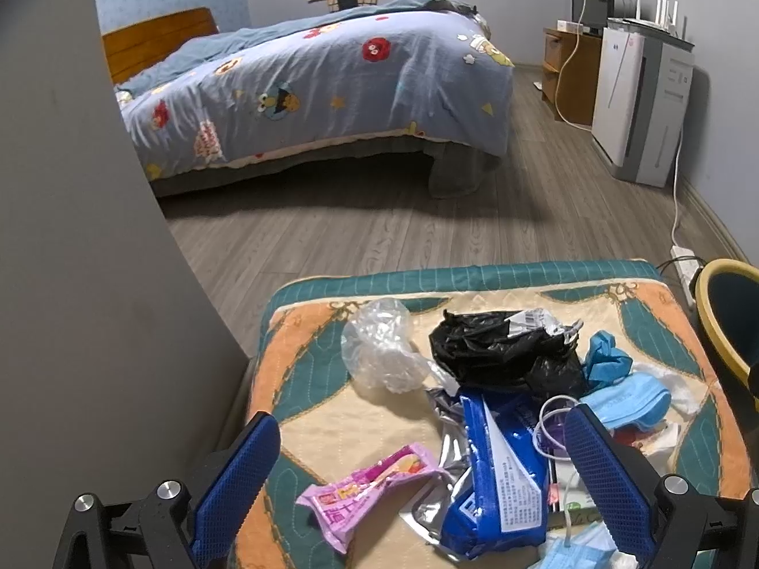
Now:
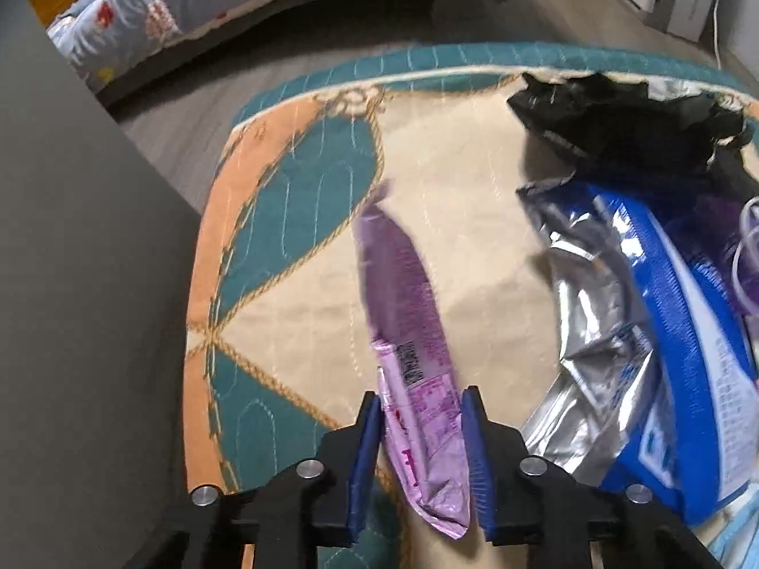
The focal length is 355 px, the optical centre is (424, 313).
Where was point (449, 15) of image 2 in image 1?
[443, 185]
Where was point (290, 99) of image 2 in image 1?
[316, 300]
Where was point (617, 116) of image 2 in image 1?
[466, 354]
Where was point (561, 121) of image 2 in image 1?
[447, 358]
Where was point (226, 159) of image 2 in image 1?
[274, 332]
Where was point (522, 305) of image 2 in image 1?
[422, 440]
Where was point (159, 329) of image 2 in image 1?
[205, 420]
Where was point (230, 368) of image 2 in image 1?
[276, 452]
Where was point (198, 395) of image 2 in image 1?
hidden
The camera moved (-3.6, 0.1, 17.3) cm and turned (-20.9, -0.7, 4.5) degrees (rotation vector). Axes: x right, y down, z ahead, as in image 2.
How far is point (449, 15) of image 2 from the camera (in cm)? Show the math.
In image 1: (443, 185)
Lens distortion: too large to triangulate
Depth ≈ 63.0 cm
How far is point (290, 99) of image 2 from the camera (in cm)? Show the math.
In image 1: (316, 300)
Lens distortion: too large to triangulate
Depth ≈ 20.4 cm
